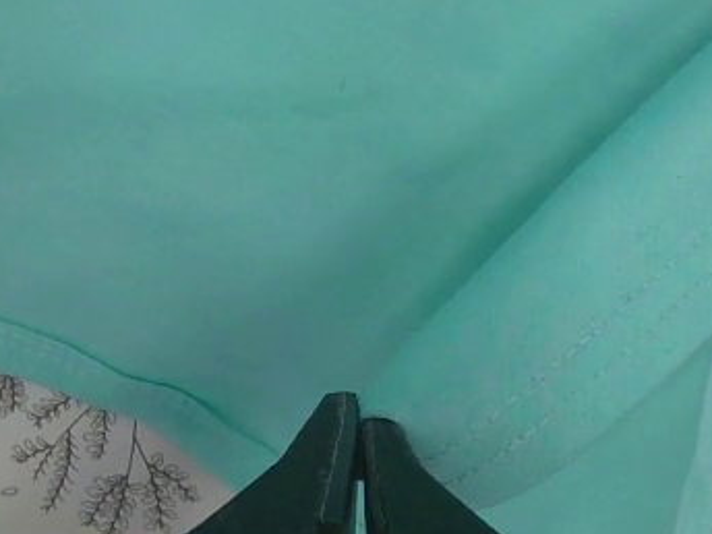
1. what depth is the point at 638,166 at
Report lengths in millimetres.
Approximately 161 millimetres.
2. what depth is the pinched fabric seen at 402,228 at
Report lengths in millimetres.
Approximately 210 millimetres.
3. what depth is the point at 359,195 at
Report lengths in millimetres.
Approximately 208 millimetres.
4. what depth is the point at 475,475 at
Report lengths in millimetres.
Approximately 139 millimetres.
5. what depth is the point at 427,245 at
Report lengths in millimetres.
Approximately 211 millimetres.
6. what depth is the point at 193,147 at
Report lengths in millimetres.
Approximately 205 millimetres.
